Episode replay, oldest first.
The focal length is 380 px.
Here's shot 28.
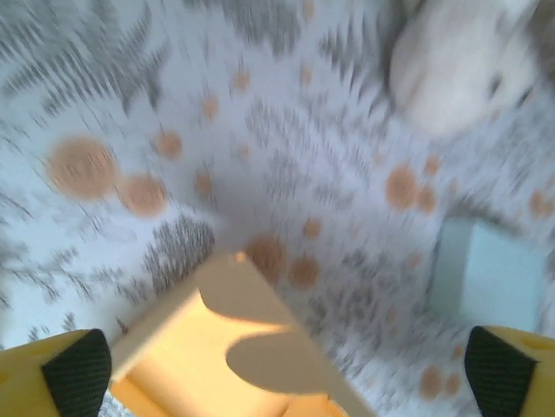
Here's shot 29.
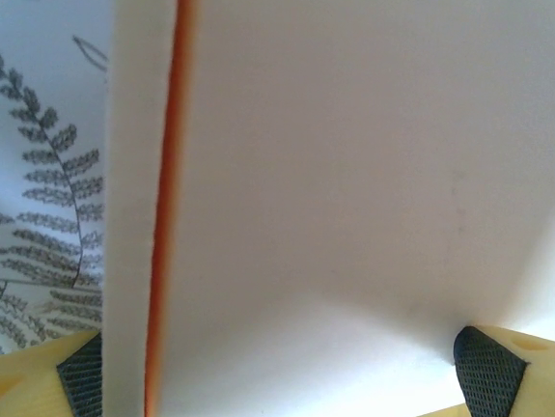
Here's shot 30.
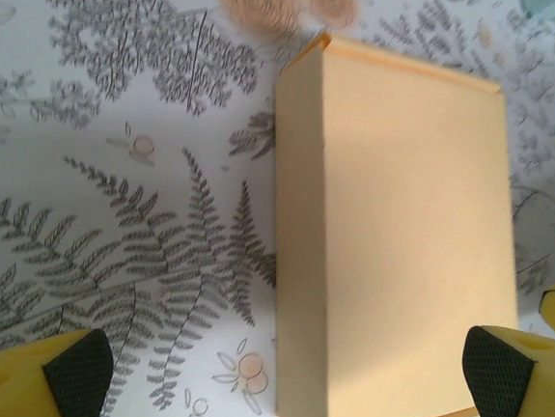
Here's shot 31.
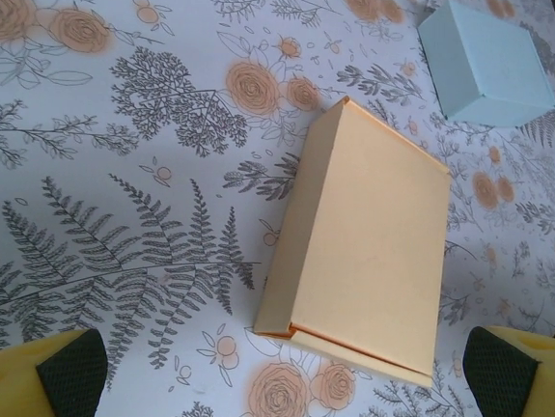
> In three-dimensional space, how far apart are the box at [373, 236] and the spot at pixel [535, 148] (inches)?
14.5 inches
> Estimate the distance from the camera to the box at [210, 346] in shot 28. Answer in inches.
10.8 inches
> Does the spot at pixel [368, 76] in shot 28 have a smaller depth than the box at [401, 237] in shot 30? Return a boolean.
False
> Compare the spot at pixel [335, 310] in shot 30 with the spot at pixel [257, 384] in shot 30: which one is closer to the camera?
The spot at pixel [335, 310] in shot 30
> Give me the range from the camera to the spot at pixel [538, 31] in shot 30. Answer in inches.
10.8 inches
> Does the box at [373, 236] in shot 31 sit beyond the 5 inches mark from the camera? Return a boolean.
True
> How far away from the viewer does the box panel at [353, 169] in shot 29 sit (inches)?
3.4 inches
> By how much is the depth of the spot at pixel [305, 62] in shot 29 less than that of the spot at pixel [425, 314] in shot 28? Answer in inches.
13.0 inches
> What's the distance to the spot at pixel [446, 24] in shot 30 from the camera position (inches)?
9.1 inches
